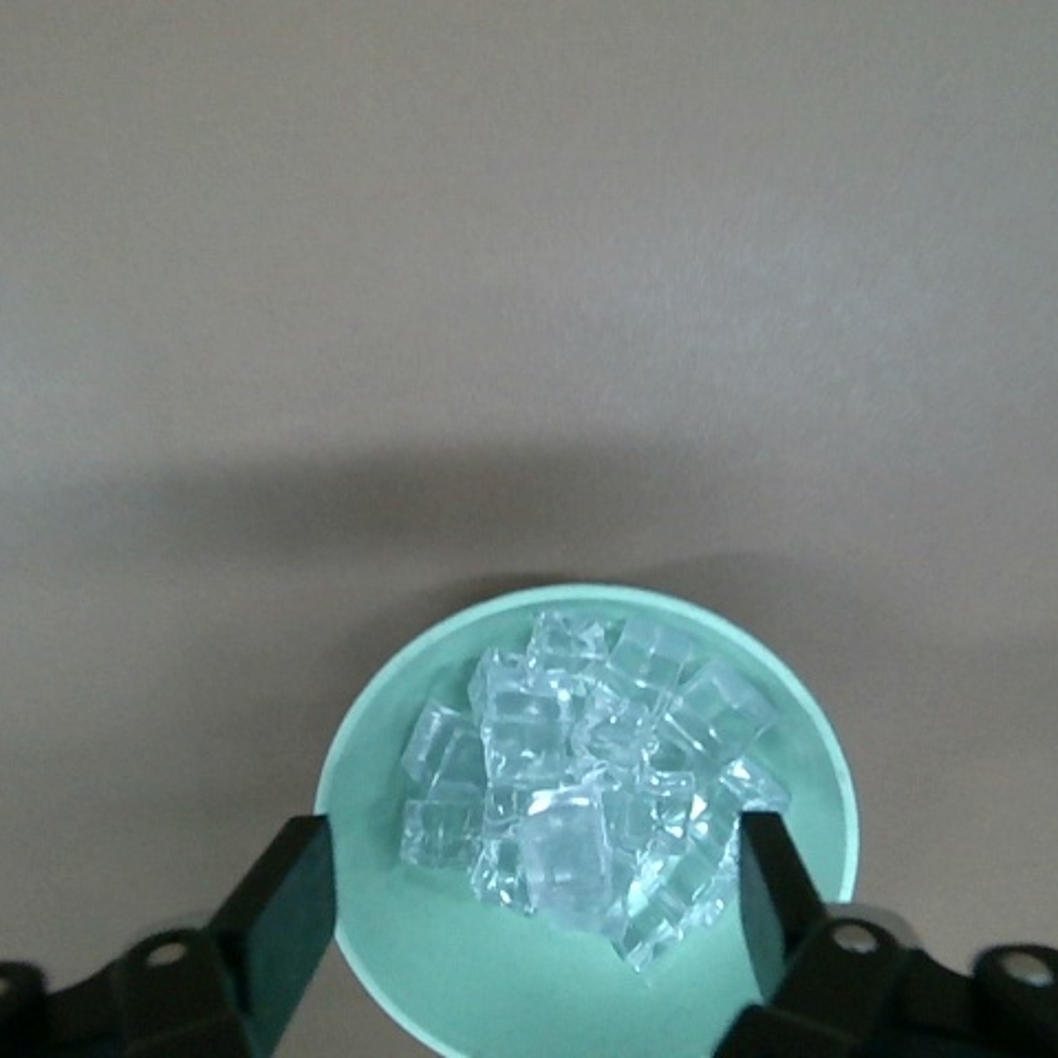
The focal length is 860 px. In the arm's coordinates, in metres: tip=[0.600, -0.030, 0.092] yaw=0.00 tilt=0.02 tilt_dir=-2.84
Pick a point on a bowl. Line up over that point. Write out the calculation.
Bowl: at (543, 992)
Going straight down, the gripper lands at: (554, 720)
Offset right in the image ≈ -0.004 m
Offset up in the image ≈ -0.080 m
Image right, in the arm's axes = (cos(yaw), sin(yaw)) = (cos(0.00), sin(0.00)) = (1.000, 0.000)
Image up, in the arm's axes = (-sin(yaw), cos(yaw)) = (0.000, 1.000)
Move = offset right × image right + offset up × image up = -0.004 × (1.000, 0.000) + (-0.080) × (0.000, 1.000) = (-0.004, -0.080) m
New position = tip + move = (0.600, -0.030) + (-0.004, -0.080) = (0.596, -0.110) m
Length of the move = √((-0.004)² + (-0.080)²) = 0.080 m
Lined up before the move (within 0.02 m)? 0.080 ≥ 0.02, so no
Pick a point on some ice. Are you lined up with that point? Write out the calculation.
Ice: at (589, 805)
Going straight down, the gripper lands at: (554, 720)
Offset right in the image ≈ 0.009 m
Offset up in the image ≈ -0.026 m
Image right, in the arm's axes = (cos(yaw), sin(yaw)) = (cos(0.00), sin(0.00)) = (1.000, 0.000)
Image up, in the arm's axes = (-sin(yaw), cos(yaw)) = (0.000, 1.000)
Move = offset right × image right + offset up × image up = 0.009 × (1.000, 0.000) + (-0.026) × (0.000, 1.000) = (0.009, -0.026) m
New position = tip + move = (0.600, -0.030) + (0.009, -0.026) = (0.609, -0.056) m
Length of the move = √(0.009² + (-0.026)²) = 0.028 m
Lined up (within 0.02 m)? 0.028 ≥ 0.02, so no
